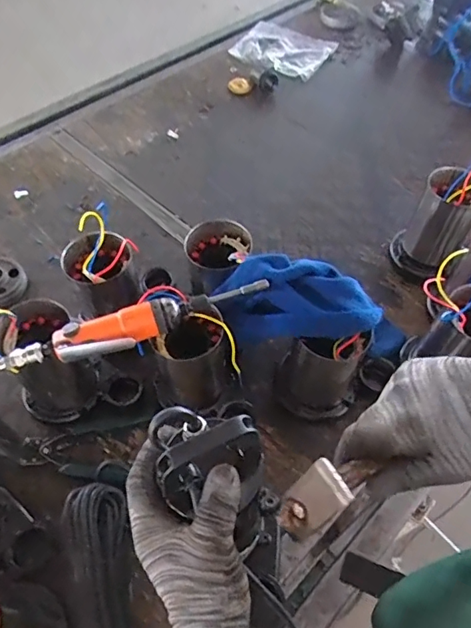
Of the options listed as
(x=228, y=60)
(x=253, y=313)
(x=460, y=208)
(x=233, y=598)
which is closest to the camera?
(x=233, y=598)

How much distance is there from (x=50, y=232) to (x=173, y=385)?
43.6 cm

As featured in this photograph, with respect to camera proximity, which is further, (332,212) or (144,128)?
(144,128)

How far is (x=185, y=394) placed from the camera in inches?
26.59

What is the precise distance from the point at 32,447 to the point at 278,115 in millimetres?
907

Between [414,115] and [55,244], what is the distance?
87.0 centimetres

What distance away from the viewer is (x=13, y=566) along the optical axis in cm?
56.4

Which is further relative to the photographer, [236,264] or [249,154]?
[249,154]

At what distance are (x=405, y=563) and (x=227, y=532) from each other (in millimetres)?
1168

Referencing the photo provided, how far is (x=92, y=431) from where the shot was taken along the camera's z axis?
685mm

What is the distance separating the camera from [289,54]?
1299 mm

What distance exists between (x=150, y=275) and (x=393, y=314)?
41.1cm

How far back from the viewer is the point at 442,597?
1.113 feet

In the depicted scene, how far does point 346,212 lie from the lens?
955 mm

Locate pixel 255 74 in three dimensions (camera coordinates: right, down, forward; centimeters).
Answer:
(4.9, -59.4, 120.3)

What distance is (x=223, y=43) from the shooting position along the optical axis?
1.322 meters

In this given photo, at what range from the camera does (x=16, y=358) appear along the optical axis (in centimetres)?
53.9

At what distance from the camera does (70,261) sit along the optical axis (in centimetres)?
68.3

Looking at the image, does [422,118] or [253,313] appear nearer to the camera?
[253,313]

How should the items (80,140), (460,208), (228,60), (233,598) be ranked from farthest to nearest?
(228,60)
(80,140)
(460,208)
(233,598)

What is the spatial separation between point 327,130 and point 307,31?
1.452 feet

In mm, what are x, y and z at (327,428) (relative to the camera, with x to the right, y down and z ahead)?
(129, 161, 683)

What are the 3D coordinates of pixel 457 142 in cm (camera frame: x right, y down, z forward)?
(49.5, -38.4, 108.5)
